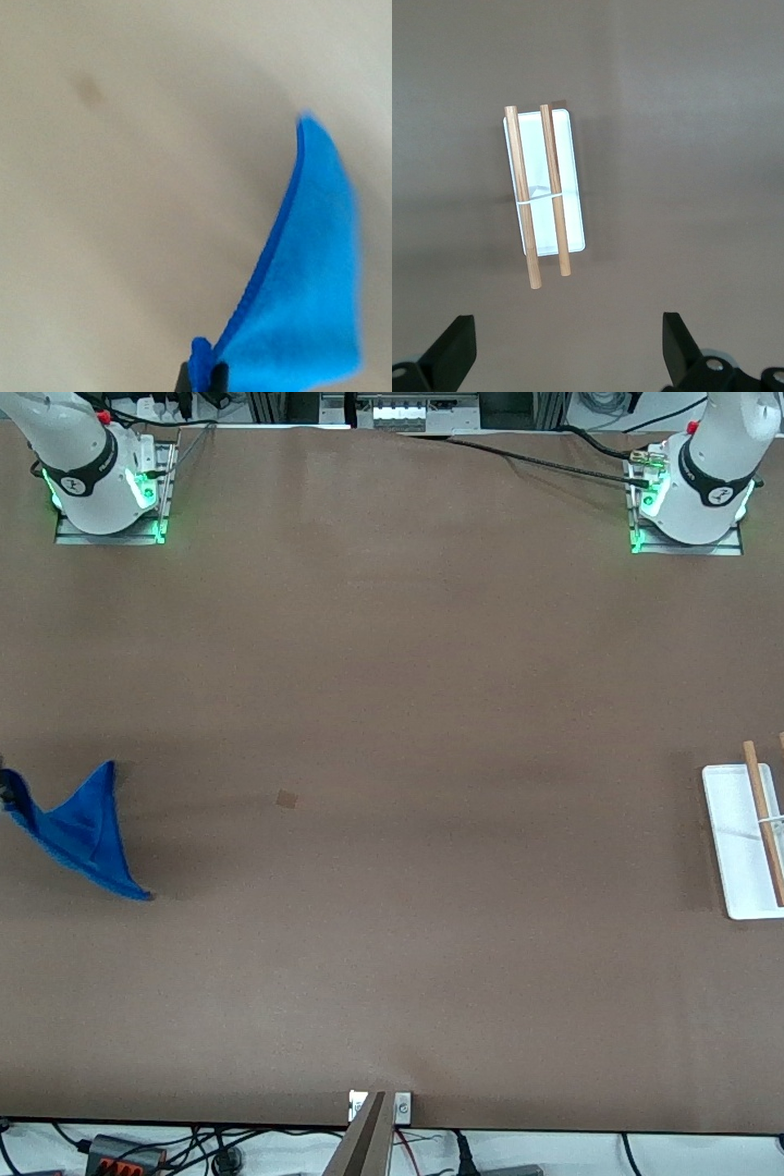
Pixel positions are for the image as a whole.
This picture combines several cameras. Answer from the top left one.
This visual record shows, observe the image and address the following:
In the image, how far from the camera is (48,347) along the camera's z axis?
1.804 ft

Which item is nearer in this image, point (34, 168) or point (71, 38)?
point (71, 38)

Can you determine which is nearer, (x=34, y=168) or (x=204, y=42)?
(x=204, y=42)

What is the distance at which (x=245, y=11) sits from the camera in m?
0.408

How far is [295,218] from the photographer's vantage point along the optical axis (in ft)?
0.809

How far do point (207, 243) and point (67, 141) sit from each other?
18.5 cm

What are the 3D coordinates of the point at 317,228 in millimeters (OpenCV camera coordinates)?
(69, 18, 248)

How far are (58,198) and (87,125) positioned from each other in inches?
3.53

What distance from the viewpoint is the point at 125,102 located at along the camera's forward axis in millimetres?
462

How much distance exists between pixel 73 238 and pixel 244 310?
1.191 feet

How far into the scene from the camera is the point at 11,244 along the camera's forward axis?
1.779 ft

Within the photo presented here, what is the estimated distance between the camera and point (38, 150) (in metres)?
0.507

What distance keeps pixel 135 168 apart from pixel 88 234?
0.097m

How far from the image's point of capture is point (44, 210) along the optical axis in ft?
1.701

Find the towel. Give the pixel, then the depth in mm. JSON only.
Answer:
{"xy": [309, 283], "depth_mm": 212}

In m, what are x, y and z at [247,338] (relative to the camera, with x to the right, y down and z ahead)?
(0.021, 0.057, 0.174)

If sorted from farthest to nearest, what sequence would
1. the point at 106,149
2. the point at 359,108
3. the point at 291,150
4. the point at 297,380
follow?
the point at 106,149 → the point at 291,150 → the point at 359,108 → the point at 297,380

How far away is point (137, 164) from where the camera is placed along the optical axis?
470mm
